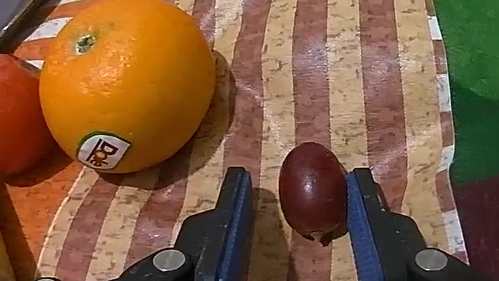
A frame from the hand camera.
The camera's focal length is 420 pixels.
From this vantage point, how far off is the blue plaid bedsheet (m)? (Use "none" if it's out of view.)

none

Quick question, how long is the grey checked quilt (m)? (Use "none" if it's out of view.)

none

